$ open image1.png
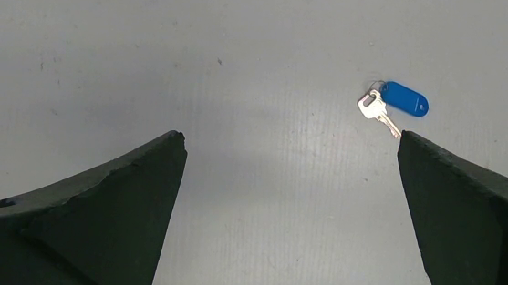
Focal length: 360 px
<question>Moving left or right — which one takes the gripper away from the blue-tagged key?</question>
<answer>left</answer>
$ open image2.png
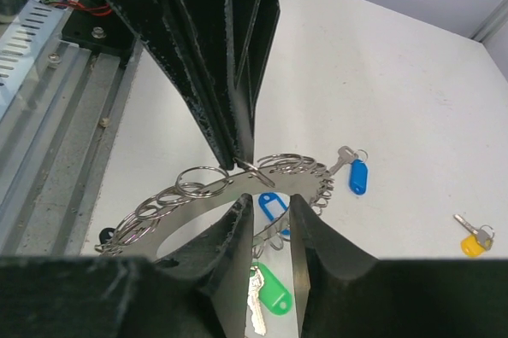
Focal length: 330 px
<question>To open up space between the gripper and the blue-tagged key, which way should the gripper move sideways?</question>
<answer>left</answer>
